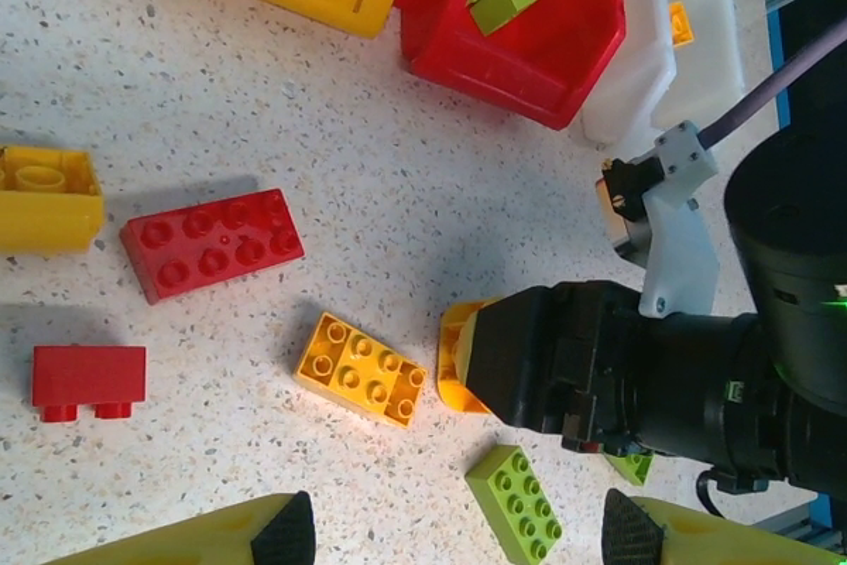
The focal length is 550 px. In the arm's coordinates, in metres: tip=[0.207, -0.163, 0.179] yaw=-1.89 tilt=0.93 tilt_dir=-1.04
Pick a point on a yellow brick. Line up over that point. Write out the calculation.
Yellow brick: at (48, 198)
Spot straight below the gripper: (185, 461)
Offset right in the picture ≈ -0.058 m
Offset up in the picture ≈ 0.085 m
Picture right, in the arm's axes = (cos(yaw), sin(yaw)) = (cos(-1.89), sin(-1.89)) = (-0.314, -0.949)
Picture up, in the arm's axes = (-sin(yaw), cos(yaw)) = (0.949, -0.314)
Move = offset right · picture right + offset up · picture up = -0.058 · (-0.314, -0.949) + 0.085 · (0.949, -0.314) = (0.099, 0.028) m
Goal = tip + move = (0.207, -0.163) + (0.099, 0.028) = (0.306, -0.135) m
Length of the move = √(0.099² + 0.028²) = 0.103 m
Lined up to begin with (within 0.02 m)? 0.103 ≥ 0.02, so no
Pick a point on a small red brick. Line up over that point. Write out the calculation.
Small red brick: at (88, 382)
Spot straight below the gripper: (185, 461)
Offset right in the picture ≈ -0.040 m
Offset up in the picture ≈ 0.029 m
Picture right, in the arm's axes = (cos(yaw), sin(yaw)) = (cos(-1.89), sin(-1.89)) = (-0.314, -0.949)
Picture up, in the arm's axes = (-sin(yaw), cos(yaw)) = (0.949, -0.314)
Move = offset right · picture right + offset up · picture up = -0.040 · (-0.314, -0.949) + 0.029 · (0.949, -0.314) = (0.040, 0.029) m
Goal = tip + move = (0.207, -0.163) + (0.040, 0.029) = (0.247, -0.134) m
Length of the move = √(0.040² + 0.029²) = 0.049 m
Lined up to begin with (within 0.02 m)? 0.049 ≥ 0.02, so no
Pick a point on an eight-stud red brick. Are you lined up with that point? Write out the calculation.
Eight-stud red brick: at (212, 245)
Spot straight below the gripper: (185, 461)
Offset right in the picture ≈ -0.002 m
Offset up in the picture ≈ 0.087 m
Picture right, in the arm's axes = (cos(yaw), sin(yaw)) = (cos(-1.89), sin(-1.89)) = (-0.314, -0.949)
Picture up, in the arm's axes = (-sin(yaw), cos(yaw)) = (0.949, -0.314)
Move = offset right · picture right + offset up · picture up = -0.002 · (-0.314, -0.949) + 0.087 · (0.949, -0.314) = (0.083, -0.025) m
Goal = tip + move = (0.207, -0.163) + (0.083, -0.025) = (0.290, -0.188) m
Length of the move = √(0.083² + (-0.025)²) = 0.087 m
Lined up (within 0.02 m)? 0.087 ≥ 0.02, so no
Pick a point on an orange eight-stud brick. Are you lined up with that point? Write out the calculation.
Orange eight-stud brick: at (362, 369)
Spot straight below the gripper: (185, 461)
Offset right in the picture ≈ 0.069 m
Offset up in the picture ≈ 0.041 m
Picture right, in the arm's axes = (cos(yaw), sin(yaw)) = (cos(-1.89), sin(-1.89)) = (-0.314, -0.949)
Picture up, in the arm's axes = (-sin(yaw), cos(yaw)) = (0.949, -0.314)
Move = offset right · picture right + offset up · picture up = 0.069 · (-0.314, -0.949) + 0.041 · (0.949, -0.314) = (0.017, -0.078) m
Goal = tip + move = (0.207, -0.163) + (0.017, -0.078) = (0.224, -0.241) m
Length of the move = √(0.017² + (-0.078)²) = 0.080 m
Lined up (within 0.02 m)? 0.080 ≥ 0.02, so no
